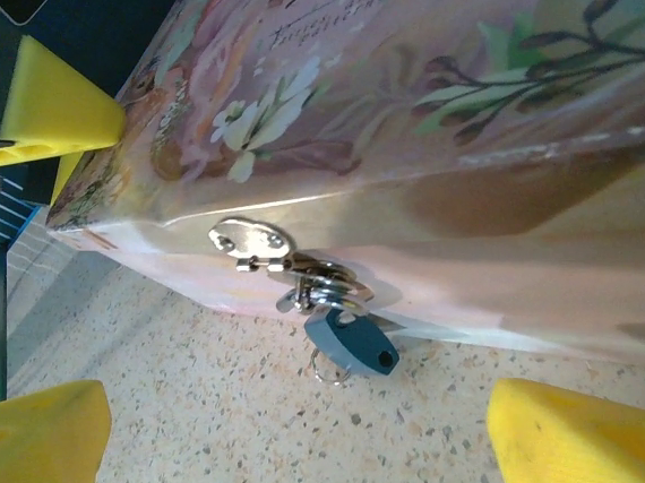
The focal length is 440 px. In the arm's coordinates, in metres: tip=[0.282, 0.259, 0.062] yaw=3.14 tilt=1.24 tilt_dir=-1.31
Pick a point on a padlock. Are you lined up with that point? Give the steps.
Padlock: at (345, 338)
Spot straight below the gripper: (412, 453)
Gap right in the picture ≈ -0.002 m
Gap up in the picture ≈ 0.025 m
Picture right, in the arm's axes = (cos(yaw), sin(yaw)) = (cos(3.14), sin(3.14)) = (-1.000, 0.002)
Picture up, in the arm's axes = (-sin(yaw), cos(yaw)) = (-0.002, -1.000)
Move = gap right × picture right + gap up × picture up = -0.002 × (-1.000, 0.002) + 0.025 × (-0.002, -1.000) = (0.002, -0.025) m
Target = tip + move = (0.282, 0.259) + (0.002, -0.025) = (0.284, 0.234) m
Length of the move = √(0.002² + (-0.025)²) = 0.025 m
Lined up (within 0.02 m)? 0.025 ≥ 0.02, so no
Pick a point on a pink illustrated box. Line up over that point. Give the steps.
Pink illustrated box: at (402, 97)
Spot straight below the gripper: (412, 453)
Gap right in the picture ≈ 0.046 m, after correcting for the viewing angle (in raw pixels, the point is left of the landing spot)
Gap up in the picture ≈ 0.029 m
Picture right, in the arm's axes = (cos(yaw), sin(yaw)) = (cos(3.14), sin(3.14)) = (-1.000, 0.002)
Picture up, in the arm's axes = (-sin(yaw), cos(yaw)) = (-0.002, -1.000)
Move = gap right × picture right + gap up × picture up = 0.046 × (-1.000, 0.002) + 0.029 × (-0.002, -1.000) = (-0.046, -0.029) m
Target = tip + move = (0.282, 0.259) + (-0.046, -0.029) = (0.236, 0.230) m
Length of the move = √((-0.046)² + (-0.029)²) = 0.054 m
Lined up to begin with (within 0.02 m)? 0.054 ≥ 0.02, so no
